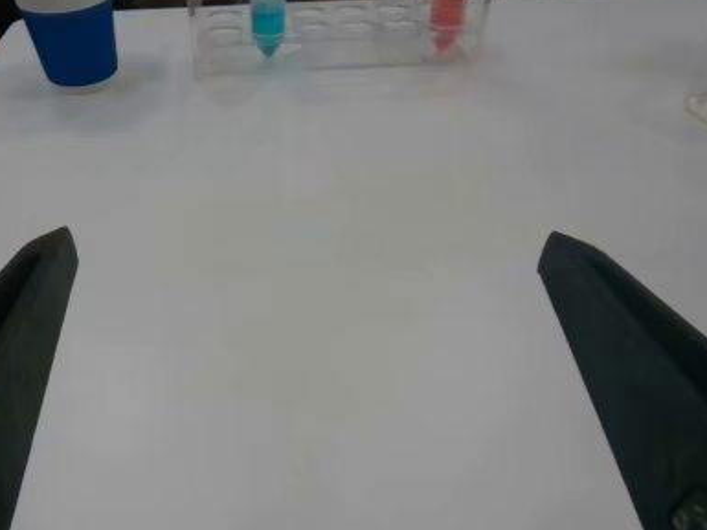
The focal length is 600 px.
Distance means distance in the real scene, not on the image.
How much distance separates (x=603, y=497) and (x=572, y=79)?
368mm

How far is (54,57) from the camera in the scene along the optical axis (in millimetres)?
434

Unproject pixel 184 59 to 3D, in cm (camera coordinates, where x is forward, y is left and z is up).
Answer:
(51.1, 15.0, 18.3)

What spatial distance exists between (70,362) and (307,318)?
119mm

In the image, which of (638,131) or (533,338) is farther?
(638,131)

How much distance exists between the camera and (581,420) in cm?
27.2

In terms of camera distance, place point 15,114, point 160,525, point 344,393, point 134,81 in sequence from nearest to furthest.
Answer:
1. point 160,525
2. point 344,393
3. point 15,114
4. point 134,81

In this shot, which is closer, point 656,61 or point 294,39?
point 294,39

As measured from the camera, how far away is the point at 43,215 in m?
0.344

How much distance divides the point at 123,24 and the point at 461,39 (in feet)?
1.054

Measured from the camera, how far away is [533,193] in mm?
394

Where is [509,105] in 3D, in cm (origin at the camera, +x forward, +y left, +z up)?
(47.7, -11.6, 12.2)

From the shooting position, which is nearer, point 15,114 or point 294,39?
point 15,114

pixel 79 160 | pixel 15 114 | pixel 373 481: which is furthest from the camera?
pixel 15 114

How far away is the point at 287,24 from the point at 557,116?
0.224m

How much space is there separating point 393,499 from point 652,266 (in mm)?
205

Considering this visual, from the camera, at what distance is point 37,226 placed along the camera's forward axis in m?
0.336

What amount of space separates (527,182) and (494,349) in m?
0.147

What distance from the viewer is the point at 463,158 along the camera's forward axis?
0.419 metres

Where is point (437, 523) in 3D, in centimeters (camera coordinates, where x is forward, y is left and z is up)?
(23.2, -3.1, -9.9)

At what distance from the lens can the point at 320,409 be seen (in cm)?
26.3

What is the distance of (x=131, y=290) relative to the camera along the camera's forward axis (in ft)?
1.000

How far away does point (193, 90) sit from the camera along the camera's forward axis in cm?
46.9
